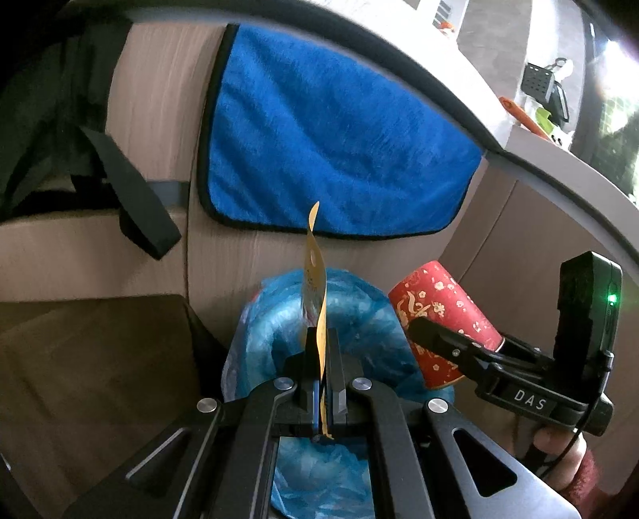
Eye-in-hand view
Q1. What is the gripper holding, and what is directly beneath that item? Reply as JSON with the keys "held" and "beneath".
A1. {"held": "a thin yellowish strip, like a peel or wrapper", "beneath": "a blue plastic bag"}

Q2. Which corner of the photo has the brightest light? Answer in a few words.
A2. The top right corner

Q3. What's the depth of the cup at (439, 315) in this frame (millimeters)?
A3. about 152mm

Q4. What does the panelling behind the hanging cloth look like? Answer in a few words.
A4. Light beige with a wood-like grain

